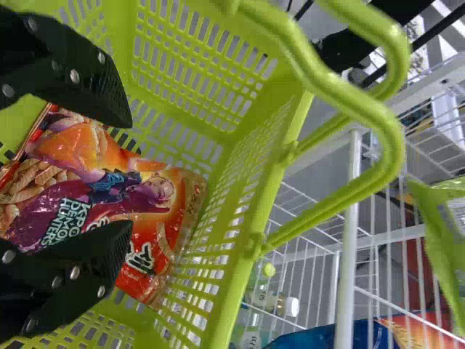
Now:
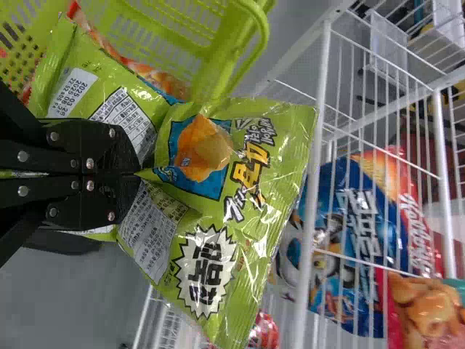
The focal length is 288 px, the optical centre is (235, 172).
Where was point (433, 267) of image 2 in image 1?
out of view
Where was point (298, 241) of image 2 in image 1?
out of view
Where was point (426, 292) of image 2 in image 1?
out of view
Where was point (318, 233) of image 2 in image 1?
out of view
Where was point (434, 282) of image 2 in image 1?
out of view
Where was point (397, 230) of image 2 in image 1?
out of view
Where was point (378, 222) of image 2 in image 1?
out of view
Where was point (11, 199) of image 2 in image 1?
on the gripper
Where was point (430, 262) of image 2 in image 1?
out of view
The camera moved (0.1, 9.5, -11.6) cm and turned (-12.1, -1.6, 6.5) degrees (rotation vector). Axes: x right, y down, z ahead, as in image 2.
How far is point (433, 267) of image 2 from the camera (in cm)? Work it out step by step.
Match in image 1: out of view, so can't triangulate
Depth by eye ≈ 39.8 cm
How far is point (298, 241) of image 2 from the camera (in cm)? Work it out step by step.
Match in image 1: out of view, so can't triangulate
Depth by eye ≈ 47.7 cm
